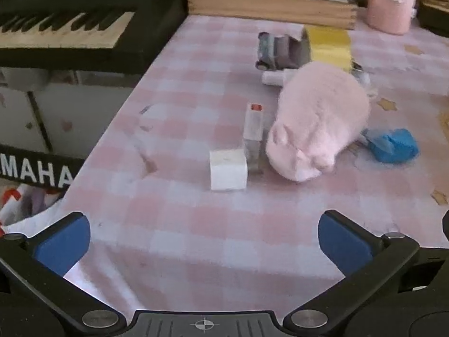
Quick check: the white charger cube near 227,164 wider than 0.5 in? Yep
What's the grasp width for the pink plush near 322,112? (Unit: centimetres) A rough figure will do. About 7 cm
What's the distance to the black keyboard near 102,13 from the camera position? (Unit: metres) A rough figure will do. About 0.57 m
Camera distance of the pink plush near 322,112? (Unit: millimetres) About 262 mm
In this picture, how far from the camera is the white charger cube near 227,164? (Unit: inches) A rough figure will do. About 11 in
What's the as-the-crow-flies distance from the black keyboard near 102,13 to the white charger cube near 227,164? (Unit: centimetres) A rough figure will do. About 42 cm
